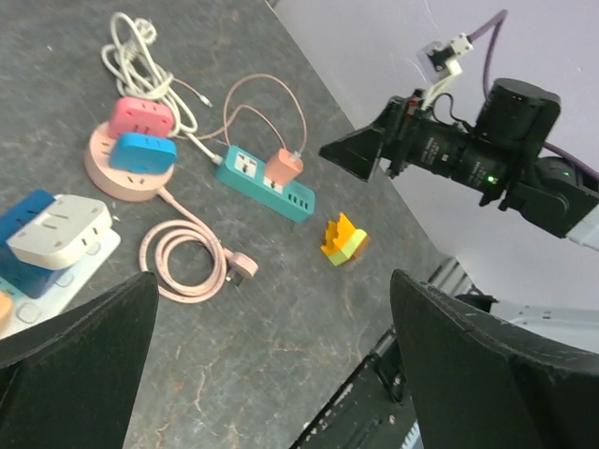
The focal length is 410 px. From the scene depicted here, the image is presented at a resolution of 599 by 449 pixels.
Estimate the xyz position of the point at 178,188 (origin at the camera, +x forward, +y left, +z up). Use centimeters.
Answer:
(52.8, 16.1, 4.8)

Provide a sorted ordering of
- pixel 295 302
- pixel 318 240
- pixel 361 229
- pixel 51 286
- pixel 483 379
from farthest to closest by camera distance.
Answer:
1. pixel 361 229
2. pixel 318 240
3. pixel 295 302
4. pixel 51 286
5. pixel 483 379

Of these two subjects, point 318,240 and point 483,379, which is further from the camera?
point 318,240

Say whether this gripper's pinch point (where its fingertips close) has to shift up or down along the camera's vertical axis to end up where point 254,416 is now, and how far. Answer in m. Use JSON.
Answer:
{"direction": "down", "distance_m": 0.199}

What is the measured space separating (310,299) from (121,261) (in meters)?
0.268

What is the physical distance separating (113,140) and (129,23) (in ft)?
0.574

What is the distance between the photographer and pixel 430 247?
2.834 ft

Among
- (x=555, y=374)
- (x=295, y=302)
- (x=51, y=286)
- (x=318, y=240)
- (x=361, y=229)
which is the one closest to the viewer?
(x=555, y=374)

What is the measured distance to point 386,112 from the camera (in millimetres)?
443

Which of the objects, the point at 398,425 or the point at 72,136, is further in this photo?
the point at 398,425

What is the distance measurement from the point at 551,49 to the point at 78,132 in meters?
0.739

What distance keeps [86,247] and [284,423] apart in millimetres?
314

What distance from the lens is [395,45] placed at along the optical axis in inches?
32.54

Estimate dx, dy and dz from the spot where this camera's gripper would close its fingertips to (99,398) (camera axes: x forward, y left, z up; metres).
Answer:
(-0.053, 0.039, -0.024)

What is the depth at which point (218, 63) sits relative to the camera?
69.8 cm

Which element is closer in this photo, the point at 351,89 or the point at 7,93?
the point at 7,93

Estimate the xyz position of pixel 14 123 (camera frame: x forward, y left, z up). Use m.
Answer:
(0.427, 0.315, 0.111)

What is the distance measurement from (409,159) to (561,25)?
42.3 cm

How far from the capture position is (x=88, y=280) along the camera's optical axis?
40.5cm

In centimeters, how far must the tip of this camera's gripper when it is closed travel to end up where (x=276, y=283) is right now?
41.7

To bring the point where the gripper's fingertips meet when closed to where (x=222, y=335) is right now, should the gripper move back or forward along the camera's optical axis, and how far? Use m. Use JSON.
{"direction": "forward", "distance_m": 0.325}

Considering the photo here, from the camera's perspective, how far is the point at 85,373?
0.290 ft

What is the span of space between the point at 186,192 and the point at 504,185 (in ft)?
1.261

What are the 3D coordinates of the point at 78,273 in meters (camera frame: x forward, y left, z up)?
(0.373, 0.211, -0.047)

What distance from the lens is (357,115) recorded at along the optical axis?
3.002ft

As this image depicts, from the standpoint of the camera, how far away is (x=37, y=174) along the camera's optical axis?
0.420 metres

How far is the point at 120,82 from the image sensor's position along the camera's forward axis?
53.6 cm
